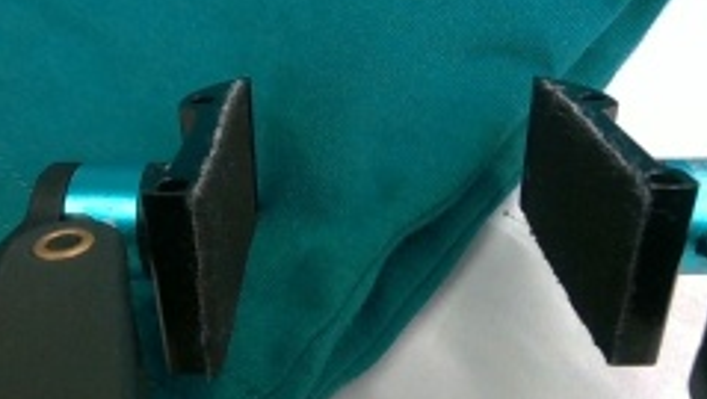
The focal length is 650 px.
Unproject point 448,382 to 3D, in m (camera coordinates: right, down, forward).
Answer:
(0.018, 0.035, 0.125)

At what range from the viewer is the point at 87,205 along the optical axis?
0.077 m

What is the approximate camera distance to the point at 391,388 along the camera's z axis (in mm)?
127

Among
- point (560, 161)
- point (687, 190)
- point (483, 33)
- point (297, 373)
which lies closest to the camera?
point (687, 190)

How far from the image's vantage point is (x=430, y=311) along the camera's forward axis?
0.429 ft

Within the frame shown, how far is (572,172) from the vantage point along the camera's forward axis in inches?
3.54

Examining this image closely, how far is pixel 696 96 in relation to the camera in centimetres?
12.9

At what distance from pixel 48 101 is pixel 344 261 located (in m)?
0.081

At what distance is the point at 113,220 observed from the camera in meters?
0.077

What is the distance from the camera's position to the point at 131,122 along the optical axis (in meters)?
0.142

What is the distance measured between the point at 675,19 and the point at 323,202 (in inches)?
3.20

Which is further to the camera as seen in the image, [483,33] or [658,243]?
[483,33]

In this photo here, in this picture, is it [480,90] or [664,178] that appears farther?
[480,90]

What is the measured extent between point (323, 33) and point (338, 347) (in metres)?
0.067

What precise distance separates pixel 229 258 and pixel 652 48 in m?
0.096

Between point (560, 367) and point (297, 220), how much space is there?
5.7 cm

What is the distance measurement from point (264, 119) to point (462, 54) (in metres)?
0.044

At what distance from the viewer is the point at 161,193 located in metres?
0.075

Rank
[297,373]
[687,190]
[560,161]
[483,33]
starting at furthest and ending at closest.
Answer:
[483,33]
[297,373]
[560,161]
[687,190]

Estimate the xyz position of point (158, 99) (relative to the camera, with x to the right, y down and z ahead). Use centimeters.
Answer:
(-4.4, -2.3, 14.2)

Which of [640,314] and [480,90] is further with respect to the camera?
[480,90]

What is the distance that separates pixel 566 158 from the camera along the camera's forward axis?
9.2 cm

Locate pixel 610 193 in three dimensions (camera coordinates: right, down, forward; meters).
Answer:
(0.032, -0.001, 0.080)
